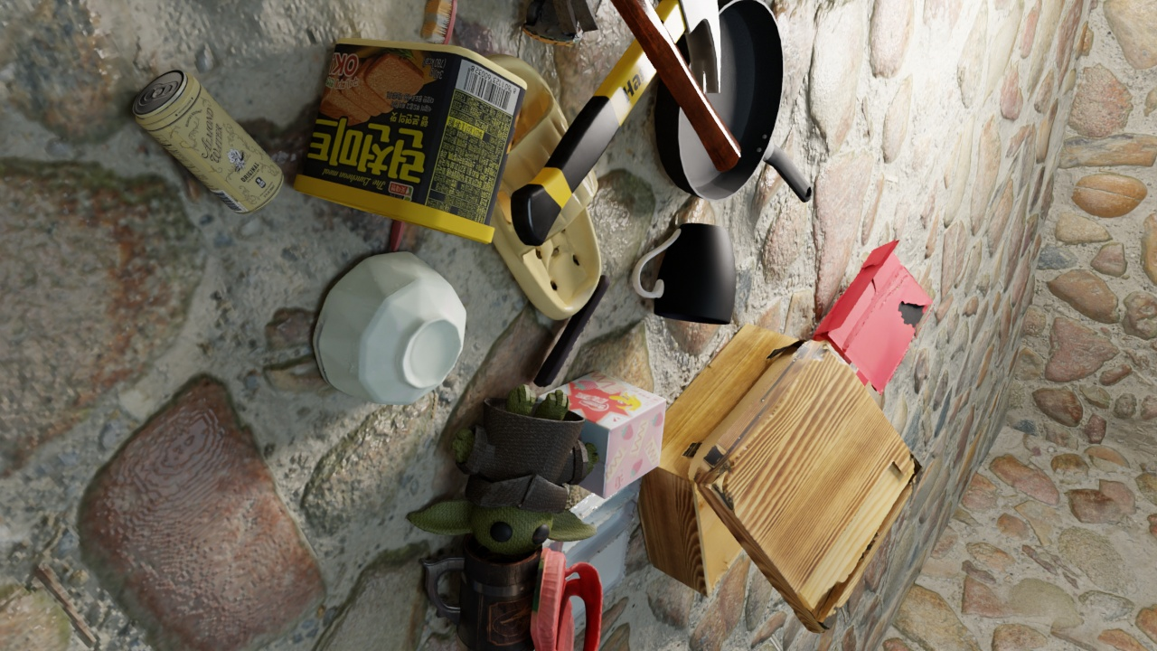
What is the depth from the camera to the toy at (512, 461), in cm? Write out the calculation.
Edges: (412, 524), (591, 525)
Real size parallel to the image plane ≈ 15.9 cm
Apparent size = sqrt((591 - 412)^2 + (525 - 524)^2) = 179 px
Focal length ≈ 830 px
Distance from the camera = focal length * real size / apparent size = 830 * 15.9 / 179 = 73.7 cm
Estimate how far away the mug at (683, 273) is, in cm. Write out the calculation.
Edges: (630, 275), (736, 275)
Real size parallel to the image plane ≈ 11.3 cm
Apparent size = 736 - 630 = 106 px
Distance from the camera = focal length * real size / apparent size = 830 * 11.3 / 106 = 88.5 cm
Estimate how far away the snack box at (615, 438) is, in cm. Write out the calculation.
Edges: (603, 373), (603, 498)
Real size parallel to the image plane ≈ 12.4 cm
Apparent size = 498 - 373 = 125 px
Distance from the camera = focal length * real size / apparent size = 830 * 12.4 / 125 = 82.3 cm
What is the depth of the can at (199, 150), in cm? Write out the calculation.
Edges: (148, 83), (265, 205)
Real size parallel to the image plane ≈ 9.5 cm
Apparent size = sqrt((265 - 148)^2 + (205 - 83)^2) = 169 px
Distance from the camera = focal length * real size / apparent size = 830 * 9.5 / 169 = 46.7 cm
